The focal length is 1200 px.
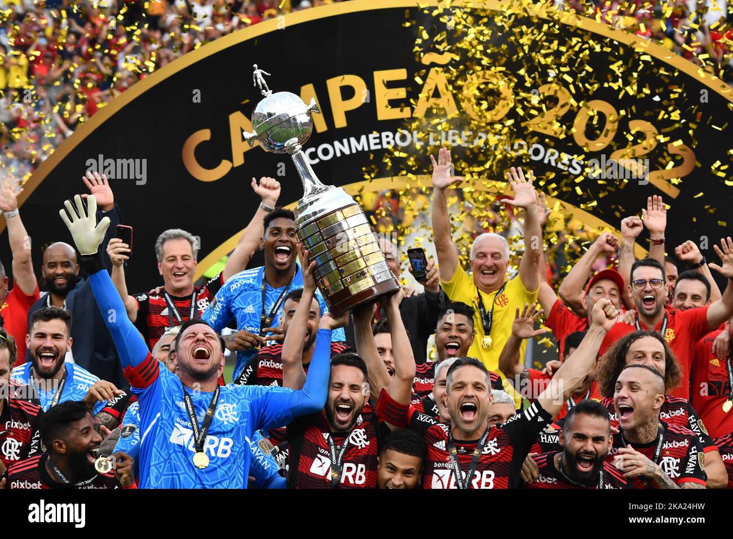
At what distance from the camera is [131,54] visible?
29.2 ft

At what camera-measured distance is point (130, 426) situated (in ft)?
18.5

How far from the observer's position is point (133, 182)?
28.1ft

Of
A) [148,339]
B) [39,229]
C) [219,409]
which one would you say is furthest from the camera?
[39,229]

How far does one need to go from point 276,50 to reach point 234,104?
19.8 inches

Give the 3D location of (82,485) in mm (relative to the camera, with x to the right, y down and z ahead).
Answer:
(-1280, 972, 5398)

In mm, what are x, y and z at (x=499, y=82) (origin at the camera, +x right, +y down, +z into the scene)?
(971, -1361, 8719)

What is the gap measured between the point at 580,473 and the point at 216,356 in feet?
5.70

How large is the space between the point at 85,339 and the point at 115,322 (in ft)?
5.86

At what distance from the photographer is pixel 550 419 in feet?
17.7

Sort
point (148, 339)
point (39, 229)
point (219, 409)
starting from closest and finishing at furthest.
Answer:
1. point (219, 409)
2. point (148, 339)
3. point (39, 229)

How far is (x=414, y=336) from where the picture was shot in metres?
7.04

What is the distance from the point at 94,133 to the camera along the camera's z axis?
8758 millimetres

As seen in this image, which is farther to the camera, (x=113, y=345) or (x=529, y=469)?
(x=113, y=345)

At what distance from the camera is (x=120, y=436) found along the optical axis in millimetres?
5609

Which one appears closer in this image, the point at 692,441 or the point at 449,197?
the point at 692,441

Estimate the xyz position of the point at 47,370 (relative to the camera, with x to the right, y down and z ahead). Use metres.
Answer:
(-1.65, 0.52, 6.21)

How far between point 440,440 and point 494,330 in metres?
1.55

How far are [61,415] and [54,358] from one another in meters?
0.79

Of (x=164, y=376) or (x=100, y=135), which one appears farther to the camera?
(x=100, y=135)

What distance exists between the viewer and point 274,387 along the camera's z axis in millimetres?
5617

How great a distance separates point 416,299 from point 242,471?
2108 mm

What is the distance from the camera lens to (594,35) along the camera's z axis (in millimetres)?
8805
